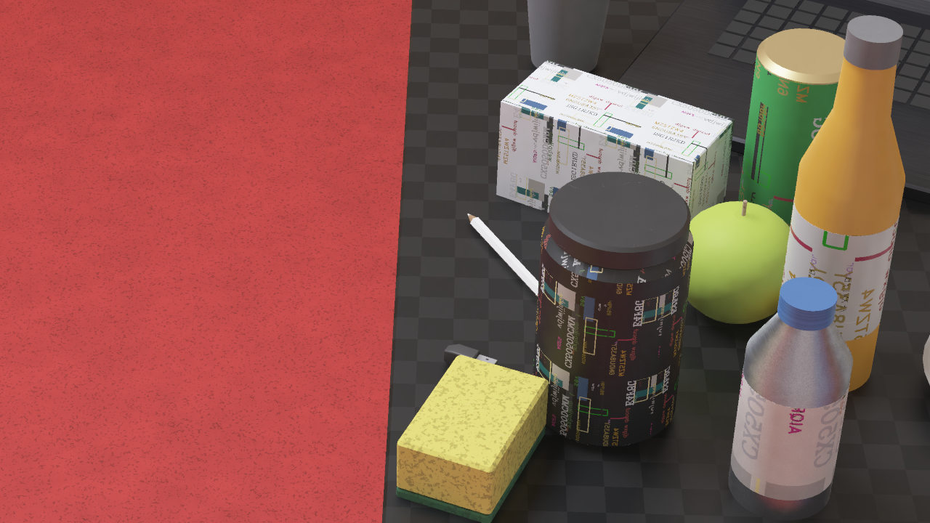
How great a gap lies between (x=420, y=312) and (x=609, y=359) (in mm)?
180

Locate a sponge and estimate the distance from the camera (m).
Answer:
(471, 439), 1.172 m

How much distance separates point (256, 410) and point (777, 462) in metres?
1.51

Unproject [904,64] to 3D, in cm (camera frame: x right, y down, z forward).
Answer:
(32.0, -14.4, 157.0)

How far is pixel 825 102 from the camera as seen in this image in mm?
1346

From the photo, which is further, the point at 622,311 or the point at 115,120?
the point at 115,120

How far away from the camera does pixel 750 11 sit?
1627 mm

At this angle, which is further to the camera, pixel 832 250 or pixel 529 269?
pixel 529 269

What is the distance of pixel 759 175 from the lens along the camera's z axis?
1.39 meters

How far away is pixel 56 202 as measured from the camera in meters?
2.96

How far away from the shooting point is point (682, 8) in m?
1.63

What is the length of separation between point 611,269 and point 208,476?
4.692 ft

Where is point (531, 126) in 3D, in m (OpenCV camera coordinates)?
(0.043, -0.087, 1.391)

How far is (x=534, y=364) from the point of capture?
48.72 inches

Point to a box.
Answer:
(606, 136)

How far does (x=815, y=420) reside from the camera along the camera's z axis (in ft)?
3.76

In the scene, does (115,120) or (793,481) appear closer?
(793,481)

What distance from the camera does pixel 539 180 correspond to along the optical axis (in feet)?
4.63

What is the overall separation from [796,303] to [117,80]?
7.341 feet
